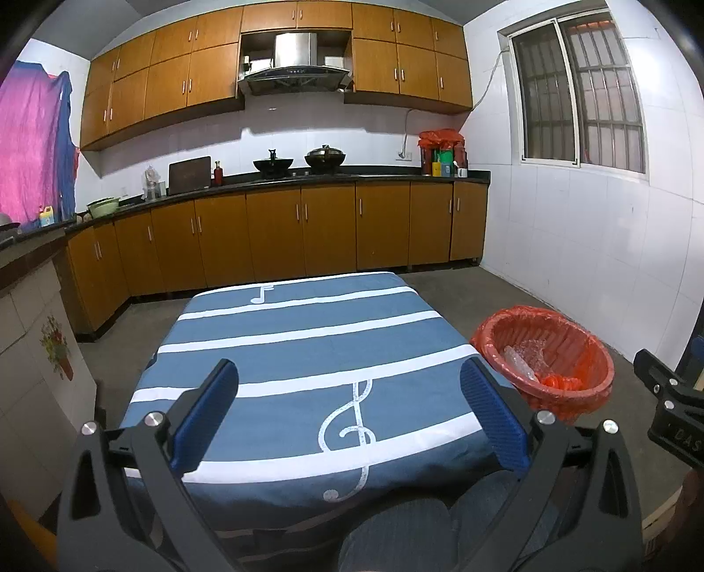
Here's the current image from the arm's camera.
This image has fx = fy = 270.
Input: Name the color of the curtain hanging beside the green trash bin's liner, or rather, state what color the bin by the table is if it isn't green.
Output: The bin is red, not green.
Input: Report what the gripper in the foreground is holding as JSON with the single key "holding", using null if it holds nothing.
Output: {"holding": null}
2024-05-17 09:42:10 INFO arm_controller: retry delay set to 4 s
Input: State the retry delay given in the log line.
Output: 4 s
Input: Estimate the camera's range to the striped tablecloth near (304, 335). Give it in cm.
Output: Around 46 centimeters.
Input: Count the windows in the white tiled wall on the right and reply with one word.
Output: One
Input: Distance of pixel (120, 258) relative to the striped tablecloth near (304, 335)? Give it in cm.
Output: Best guess: 201 centimeters.
